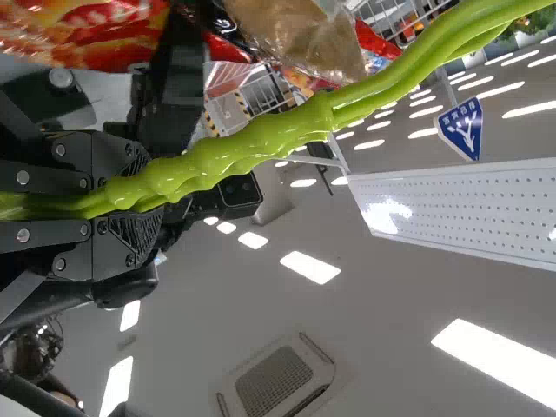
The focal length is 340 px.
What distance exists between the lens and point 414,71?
0.112m

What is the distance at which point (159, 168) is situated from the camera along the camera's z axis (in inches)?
5.04

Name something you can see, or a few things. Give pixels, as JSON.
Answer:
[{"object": "green basket handle", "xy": [239, 147]}, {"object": "perforated panel", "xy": [469, 212]}]

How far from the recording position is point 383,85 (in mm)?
114
